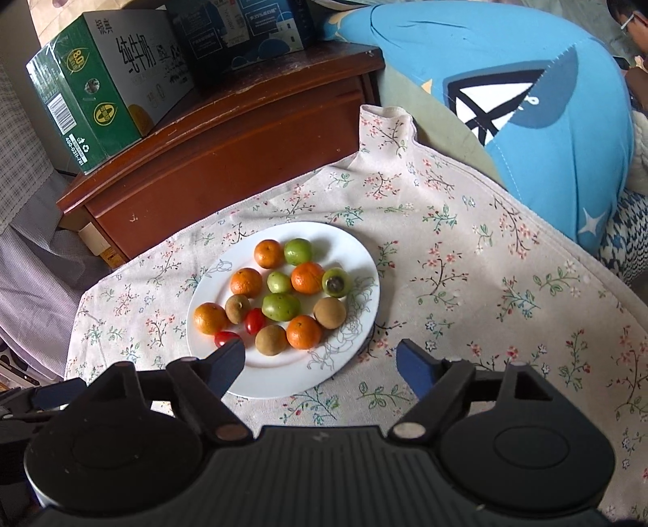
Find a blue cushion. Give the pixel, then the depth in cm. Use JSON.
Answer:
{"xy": [546, 101], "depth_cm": 12.1}

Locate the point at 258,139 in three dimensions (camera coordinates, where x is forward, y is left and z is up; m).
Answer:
(0.362, 0.079, 0.173)

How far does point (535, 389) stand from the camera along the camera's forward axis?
2.63 inches

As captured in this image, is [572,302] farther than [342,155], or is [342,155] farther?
[342,155]

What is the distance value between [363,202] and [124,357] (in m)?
0.37

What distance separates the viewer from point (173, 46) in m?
0.40

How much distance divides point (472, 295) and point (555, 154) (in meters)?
0.15

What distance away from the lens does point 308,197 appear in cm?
40.5

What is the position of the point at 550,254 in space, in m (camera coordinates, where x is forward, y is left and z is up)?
(0.174, -0.171, 0.013)

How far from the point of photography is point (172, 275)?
1.243ft

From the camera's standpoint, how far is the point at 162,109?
0.35m

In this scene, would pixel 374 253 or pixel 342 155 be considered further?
pixel 342 155

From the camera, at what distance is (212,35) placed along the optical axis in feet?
1.34

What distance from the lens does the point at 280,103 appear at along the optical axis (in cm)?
33.3

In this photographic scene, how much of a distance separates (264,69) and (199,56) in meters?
0.22

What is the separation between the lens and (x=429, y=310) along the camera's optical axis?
25.0 centimetres

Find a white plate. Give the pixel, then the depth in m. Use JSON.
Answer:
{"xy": [283, 381], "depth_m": 0.236}

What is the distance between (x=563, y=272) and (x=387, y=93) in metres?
0.30

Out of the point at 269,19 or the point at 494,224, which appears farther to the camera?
the point at 269,19
